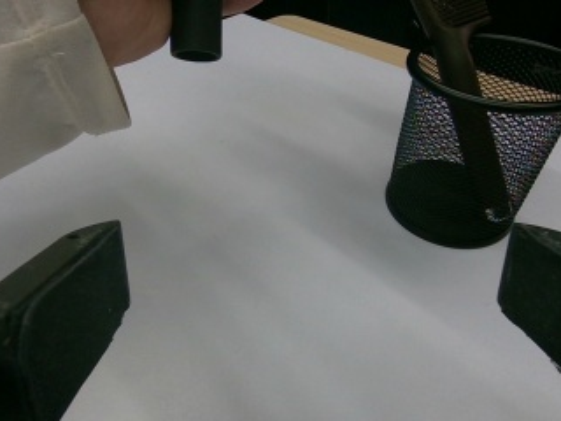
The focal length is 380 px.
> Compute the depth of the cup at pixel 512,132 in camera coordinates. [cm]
17.5 cm
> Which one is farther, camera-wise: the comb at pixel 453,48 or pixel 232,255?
Pixel 232,255
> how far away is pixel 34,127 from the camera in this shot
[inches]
6.4 in
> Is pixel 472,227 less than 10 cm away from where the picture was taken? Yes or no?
No
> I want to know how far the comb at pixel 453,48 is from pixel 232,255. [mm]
167 mm
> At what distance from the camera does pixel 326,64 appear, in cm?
42.9 cm
